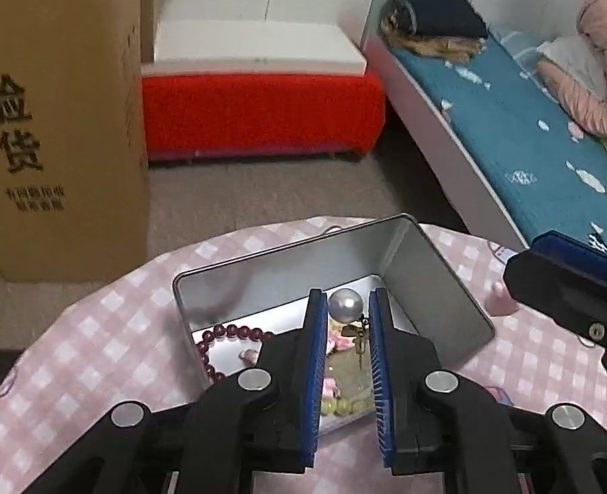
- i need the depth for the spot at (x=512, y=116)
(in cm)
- 107 centimeters
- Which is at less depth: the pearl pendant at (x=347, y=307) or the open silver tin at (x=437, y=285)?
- the pearl pendant
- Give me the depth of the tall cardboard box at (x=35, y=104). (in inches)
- 24 inches
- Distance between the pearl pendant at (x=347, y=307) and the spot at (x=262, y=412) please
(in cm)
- 6 centimeters
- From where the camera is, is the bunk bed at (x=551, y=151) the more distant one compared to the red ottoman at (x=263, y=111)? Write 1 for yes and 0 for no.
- 0
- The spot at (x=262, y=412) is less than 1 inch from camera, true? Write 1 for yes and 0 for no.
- 0
